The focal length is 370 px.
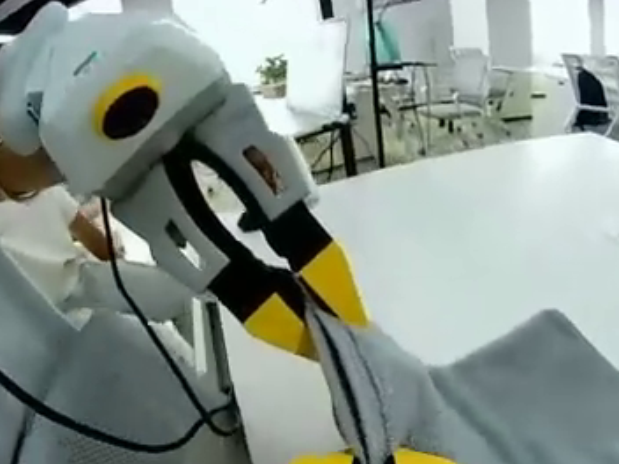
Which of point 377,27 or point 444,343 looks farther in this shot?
point 377,27

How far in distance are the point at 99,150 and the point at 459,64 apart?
3627 mm

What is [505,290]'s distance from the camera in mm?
395

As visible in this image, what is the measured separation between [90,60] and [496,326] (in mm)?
403

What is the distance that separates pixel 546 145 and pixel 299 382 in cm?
90.8

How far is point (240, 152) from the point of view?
0.536 feet

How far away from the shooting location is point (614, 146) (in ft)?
2.63

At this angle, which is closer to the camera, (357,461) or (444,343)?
(357,461)

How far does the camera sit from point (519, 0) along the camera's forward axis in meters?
3.36

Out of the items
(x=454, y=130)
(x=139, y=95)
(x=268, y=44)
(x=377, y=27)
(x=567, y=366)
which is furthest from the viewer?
(x=268, y=44)

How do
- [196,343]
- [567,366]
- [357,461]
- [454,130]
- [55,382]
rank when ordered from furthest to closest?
[454,130] → [196,343] → [567,366] → [55,382] → [357,461]

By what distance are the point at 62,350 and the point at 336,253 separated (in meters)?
0.23

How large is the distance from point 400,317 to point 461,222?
24.0cm

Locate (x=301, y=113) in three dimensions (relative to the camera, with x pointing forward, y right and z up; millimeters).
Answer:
(962, -27, 318)

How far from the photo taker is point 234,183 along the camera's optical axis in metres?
0.17

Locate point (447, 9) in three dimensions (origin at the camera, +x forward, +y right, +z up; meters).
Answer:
(4.181, 1.708, 3.121)

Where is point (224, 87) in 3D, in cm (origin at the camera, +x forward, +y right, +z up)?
(15.0, -3.8, 6.3)

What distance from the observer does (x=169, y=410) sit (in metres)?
0.28

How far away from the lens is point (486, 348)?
1.031ft

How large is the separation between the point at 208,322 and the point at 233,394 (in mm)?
164

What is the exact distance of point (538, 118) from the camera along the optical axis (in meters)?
3.44

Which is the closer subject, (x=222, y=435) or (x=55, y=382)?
(x=55, y=382)

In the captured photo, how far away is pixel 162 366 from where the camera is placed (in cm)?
30.8
